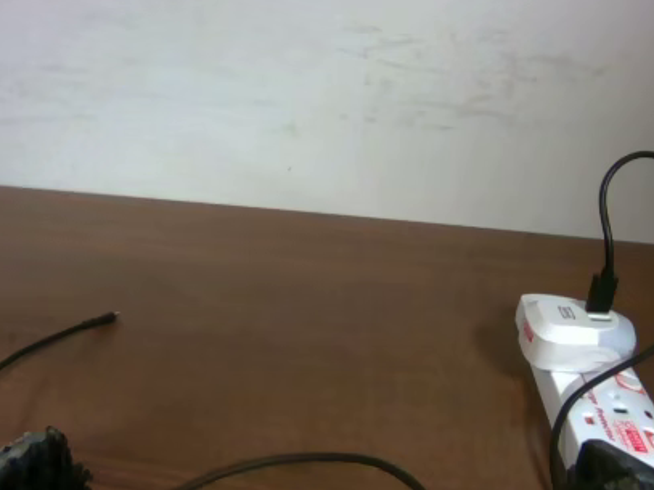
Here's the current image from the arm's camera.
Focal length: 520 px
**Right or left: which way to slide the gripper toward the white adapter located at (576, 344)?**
right

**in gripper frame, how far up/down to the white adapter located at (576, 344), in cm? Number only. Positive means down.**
11.5

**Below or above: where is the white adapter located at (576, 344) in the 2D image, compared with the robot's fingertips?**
above

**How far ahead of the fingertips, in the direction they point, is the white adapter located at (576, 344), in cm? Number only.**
21.9

